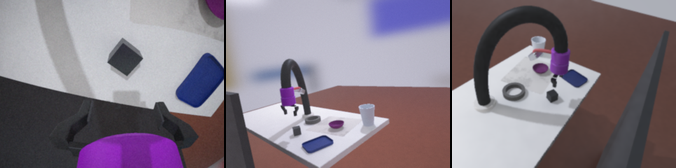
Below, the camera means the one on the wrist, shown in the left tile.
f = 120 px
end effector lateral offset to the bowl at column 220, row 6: Right by 19.9 centimetres
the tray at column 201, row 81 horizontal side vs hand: Right
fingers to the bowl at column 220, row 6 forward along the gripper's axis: 10.9 centimetres
